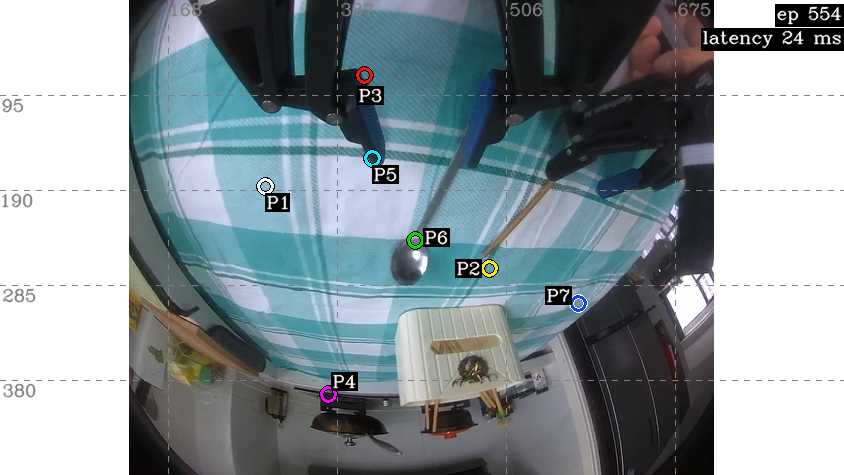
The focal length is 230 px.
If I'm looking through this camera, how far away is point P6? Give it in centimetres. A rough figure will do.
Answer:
about 19 cm
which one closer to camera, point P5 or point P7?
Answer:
point P5
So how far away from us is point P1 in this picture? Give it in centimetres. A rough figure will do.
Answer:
about 14 cm
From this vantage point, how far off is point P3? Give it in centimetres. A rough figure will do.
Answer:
about 11 cm
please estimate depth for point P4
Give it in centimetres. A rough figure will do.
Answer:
about 57 cm
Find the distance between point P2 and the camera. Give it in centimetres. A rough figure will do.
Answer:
about 24 cm
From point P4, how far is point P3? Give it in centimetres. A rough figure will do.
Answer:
about 89 cm
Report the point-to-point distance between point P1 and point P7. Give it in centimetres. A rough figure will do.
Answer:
about 56 cm
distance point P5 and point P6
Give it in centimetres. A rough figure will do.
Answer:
about 10 cm
